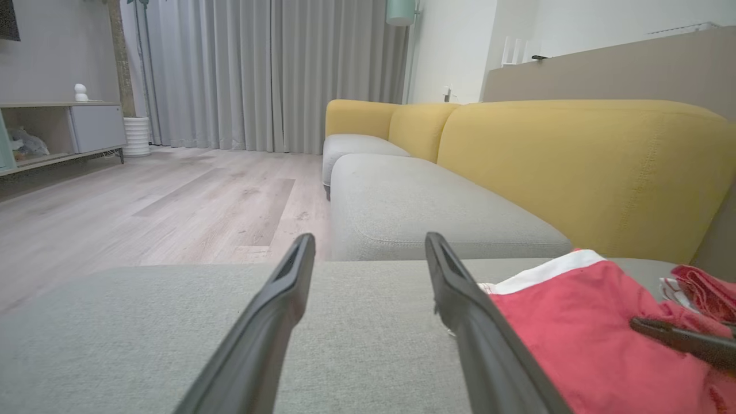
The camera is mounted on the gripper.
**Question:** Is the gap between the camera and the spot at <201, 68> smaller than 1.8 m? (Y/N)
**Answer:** N

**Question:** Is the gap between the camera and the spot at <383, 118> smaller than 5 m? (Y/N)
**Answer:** Y

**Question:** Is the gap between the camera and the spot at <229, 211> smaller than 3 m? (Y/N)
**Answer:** Y

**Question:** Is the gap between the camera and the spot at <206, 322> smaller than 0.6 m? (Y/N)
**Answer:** Y

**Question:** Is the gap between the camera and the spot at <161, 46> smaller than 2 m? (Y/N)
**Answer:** N

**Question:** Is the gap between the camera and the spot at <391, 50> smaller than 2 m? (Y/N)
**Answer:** N

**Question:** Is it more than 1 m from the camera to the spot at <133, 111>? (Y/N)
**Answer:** Y

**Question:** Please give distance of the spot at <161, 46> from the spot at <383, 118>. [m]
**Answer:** 2.52

